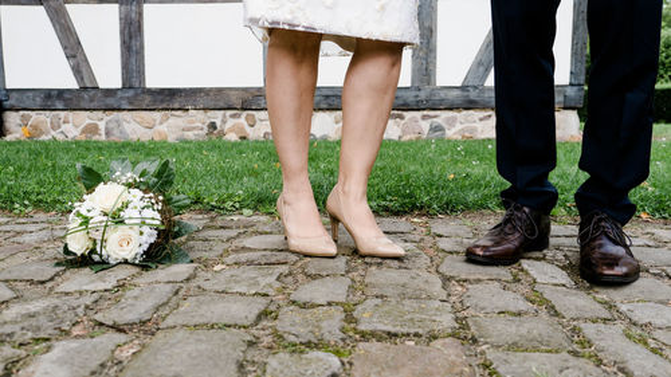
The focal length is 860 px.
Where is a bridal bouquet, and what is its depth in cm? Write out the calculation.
Pixel: (126, 218)
Opposite edges: (63, 247), (184, 196)
Size in the image = √((184 - 63)² + (247 - 196)²) = 131 px
True size ≈ 26.3 cm
Distance = focal length × true size / size in the image = 860 × 26.3 / 131 = 172.7 cm
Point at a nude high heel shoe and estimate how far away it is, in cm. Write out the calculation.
Pixel: (358, 240)
Opposite edges: (326, 205), (400, 256)
Size in the image = √((400 - 326)² + (256 - 205)²) = 90 px
True size ≈ 18.5 cm
Distance = focal length × true size / size in the image = 860 × 18.5 / 90 = 176.8 cm
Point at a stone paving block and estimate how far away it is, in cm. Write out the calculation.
Pixel: (218, 311)
Opposite edges: (161, 324), (267, 306)
Size in the image = √((267 - 161)² + (324 - 306)²) = 108 px
True size ≈ 18.3 cm
Distance = focal length × true size / size in the image = 860 × 18.3 / 108 = 145.7 cm
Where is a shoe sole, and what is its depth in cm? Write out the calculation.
Pixel: (507, 260)
Opposite edges: (467, 259), (549, 246)
Size in the image = √((549 - 467)² + (259 - 246)²) = 83 px
True size ≈ 18.2 cm
Distance = focal length × true size / size in the image = 860 × 18.2 / 83 = 188.6 cm
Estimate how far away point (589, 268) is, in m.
1.66
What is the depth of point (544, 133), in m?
1.83
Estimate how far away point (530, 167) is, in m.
1.84
